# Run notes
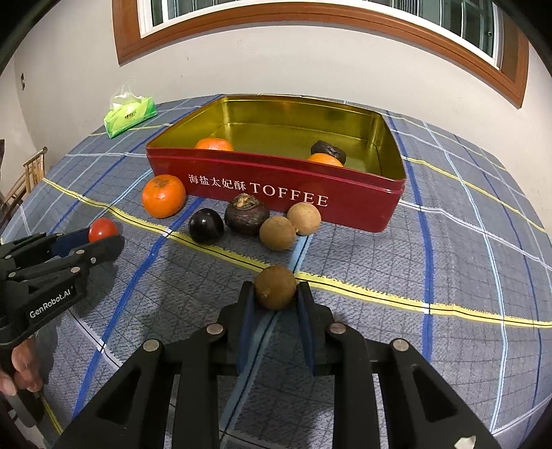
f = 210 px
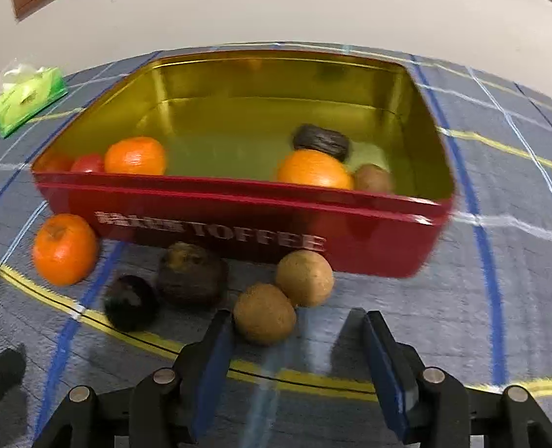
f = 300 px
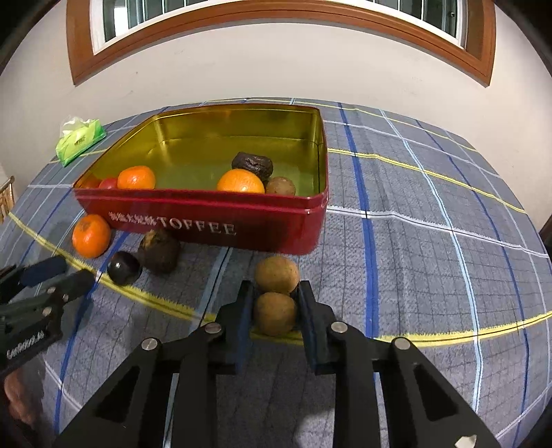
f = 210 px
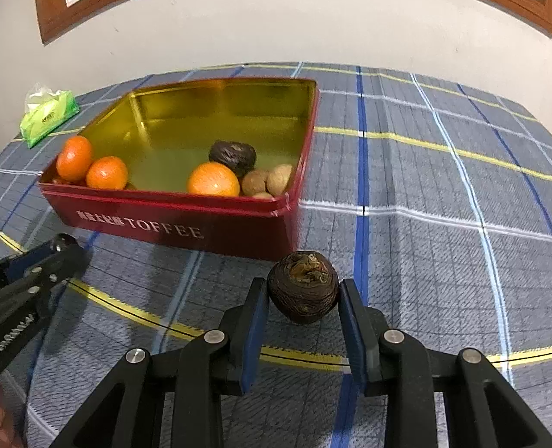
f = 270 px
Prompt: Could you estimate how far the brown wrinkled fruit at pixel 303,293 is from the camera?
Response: 11.0cm.

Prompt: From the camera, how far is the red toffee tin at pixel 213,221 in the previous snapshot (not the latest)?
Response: 13.1cm.

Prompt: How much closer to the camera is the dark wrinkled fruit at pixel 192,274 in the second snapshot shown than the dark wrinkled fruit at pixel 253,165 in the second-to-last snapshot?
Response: 5.0cm.

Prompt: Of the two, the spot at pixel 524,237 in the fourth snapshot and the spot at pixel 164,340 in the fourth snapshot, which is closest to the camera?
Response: The spot at pixel 164,340 in the fourth snapshot.

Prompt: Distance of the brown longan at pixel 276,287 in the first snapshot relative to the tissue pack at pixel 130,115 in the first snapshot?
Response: 52.1cm.

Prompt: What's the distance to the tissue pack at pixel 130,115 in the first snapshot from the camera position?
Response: 35.7cm.

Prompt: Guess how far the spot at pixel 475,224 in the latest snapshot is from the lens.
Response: 16.9cm.

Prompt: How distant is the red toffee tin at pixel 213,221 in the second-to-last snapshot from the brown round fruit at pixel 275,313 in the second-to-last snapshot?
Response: 6.9cm.

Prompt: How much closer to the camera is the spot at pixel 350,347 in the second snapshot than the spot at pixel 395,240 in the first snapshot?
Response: 3.6cm.

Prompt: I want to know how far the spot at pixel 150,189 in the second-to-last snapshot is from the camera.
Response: 11.9cm.

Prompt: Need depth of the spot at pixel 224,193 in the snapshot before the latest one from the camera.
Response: 11.4cm.

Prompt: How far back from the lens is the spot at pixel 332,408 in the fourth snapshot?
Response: 10.6cm.

